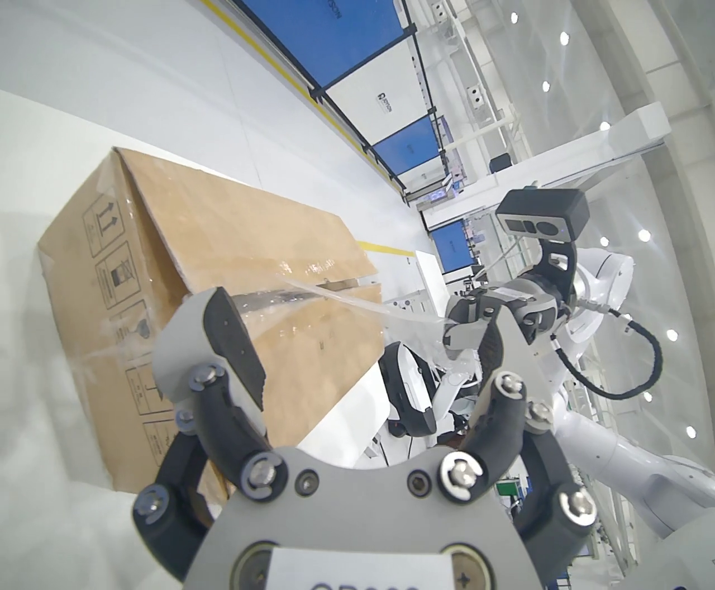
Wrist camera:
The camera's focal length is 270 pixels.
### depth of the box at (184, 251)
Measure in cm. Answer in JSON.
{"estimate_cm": 16.8}

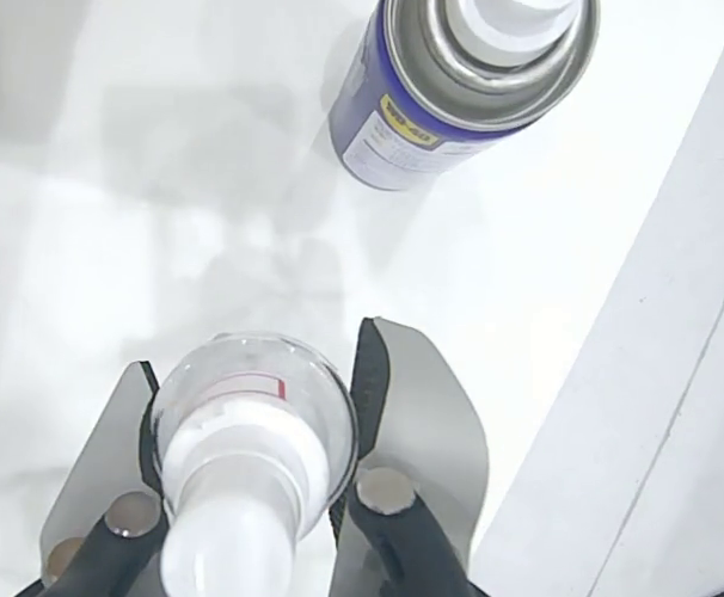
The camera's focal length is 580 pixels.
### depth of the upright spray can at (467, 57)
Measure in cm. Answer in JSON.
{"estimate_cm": 11.9}

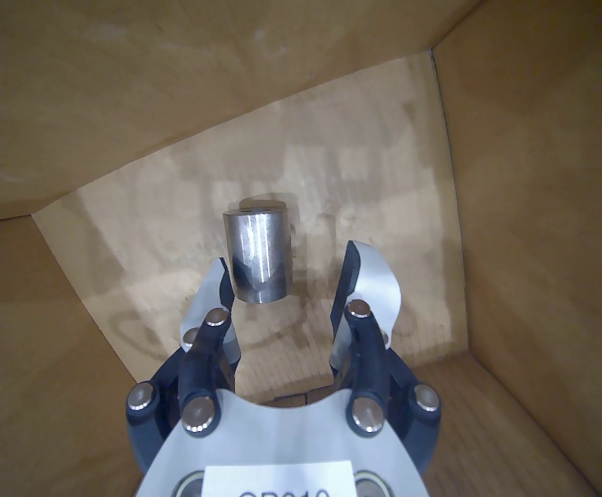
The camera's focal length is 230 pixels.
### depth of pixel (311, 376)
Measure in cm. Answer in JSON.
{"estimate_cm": 18.7}

